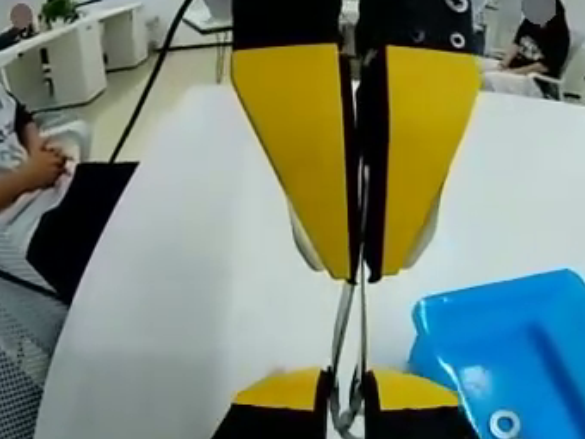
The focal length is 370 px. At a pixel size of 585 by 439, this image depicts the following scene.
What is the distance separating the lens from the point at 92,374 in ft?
0.643

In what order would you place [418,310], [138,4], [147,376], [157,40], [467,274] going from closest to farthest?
[418,310], [147,376], [467,274], [138,4], [157,40]

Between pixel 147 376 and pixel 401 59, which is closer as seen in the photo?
pixel 401 59

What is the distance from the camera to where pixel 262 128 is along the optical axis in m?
0.064

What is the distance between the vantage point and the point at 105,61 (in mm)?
3501

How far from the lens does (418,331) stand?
0.172 m

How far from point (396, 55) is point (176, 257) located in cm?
25.6

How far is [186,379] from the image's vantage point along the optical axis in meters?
0.199

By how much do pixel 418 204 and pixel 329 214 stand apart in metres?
0.017

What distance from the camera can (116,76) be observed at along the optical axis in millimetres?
3509

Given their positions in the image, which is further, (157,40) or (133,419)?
(157,40)

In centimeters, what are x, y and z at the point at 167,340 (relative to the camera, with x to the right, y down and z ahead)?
(-8.4, 7.8, 22.1)

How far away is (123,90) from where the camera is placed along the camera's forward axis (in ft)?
10.007

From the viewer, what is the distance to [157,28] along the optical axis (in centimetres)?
383.4

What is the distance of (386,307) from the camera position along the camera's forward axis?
0.240m

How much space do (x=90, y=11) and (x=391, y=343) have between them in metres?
4.746

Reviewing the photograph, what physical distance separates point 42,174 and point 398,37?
2.642 feet

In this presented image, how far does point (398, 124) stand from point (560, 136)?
0.597 meters

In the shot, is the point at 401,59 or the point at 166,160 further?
the point at 166,160

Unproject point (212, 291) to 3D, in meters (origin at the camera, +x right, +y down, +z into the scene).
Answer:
(-0.058, 0.051, 0.254)

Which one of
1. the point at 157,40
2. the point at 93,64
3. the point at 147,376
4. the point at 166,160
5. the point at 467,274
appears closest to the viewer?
the point at 147,376

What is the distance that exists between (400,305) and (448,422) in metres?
0.177

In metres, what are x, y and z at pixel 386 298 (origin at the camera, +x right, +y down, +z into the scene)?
(0.065, 0.056, 0.246)
